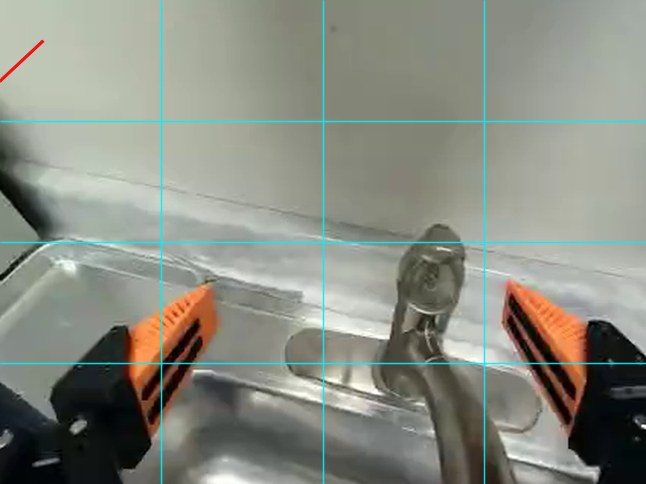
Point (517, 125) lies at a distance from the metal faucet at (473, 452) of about 22 centimeters.
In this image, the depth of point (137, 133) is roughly 40 centimeters.
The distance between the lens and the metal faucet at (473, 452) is 17 centimeters.
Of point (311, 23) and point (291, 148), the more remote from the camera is point (291, 148).
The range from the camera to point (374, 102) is 29 centimeters.
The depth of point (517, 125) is 26 centimeters.
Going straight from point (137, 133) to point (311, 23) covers 24 centimeters.
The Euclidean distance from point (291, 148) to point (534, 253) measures 27 centimeters.
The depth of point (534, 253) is 36 centimeters.
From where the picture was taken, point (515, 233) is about 35 centimeters away.
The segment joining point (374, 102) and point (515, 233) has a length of 19 centimeters.
